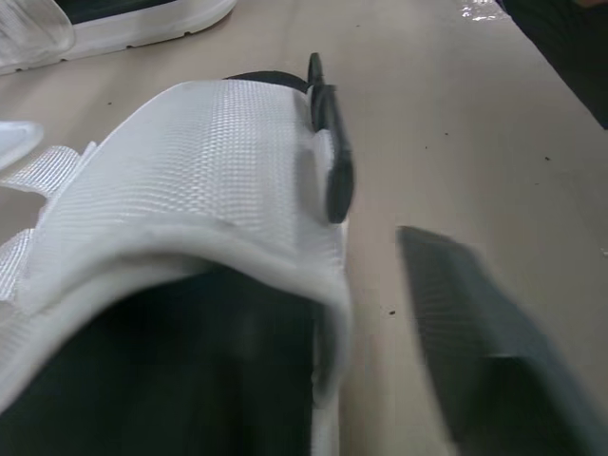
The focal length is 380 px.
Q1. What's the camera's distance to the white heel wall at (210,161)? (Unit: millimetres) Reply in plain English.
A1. The depth of the white heel wall at (210,161) is 86 mm.

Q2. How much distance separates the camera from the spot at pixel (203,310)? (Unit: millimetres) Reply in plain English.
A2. The range from the camera to the spot at pixel (203,310) is 79 mm.

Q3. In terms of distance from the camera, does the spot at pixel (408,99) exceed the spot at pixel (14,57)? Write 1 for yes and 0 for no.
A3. 0

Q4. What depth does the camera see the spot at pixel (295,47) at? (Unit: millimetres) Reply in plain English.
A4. The scene depth at the spot at pixel (295,47) is 277 mm.

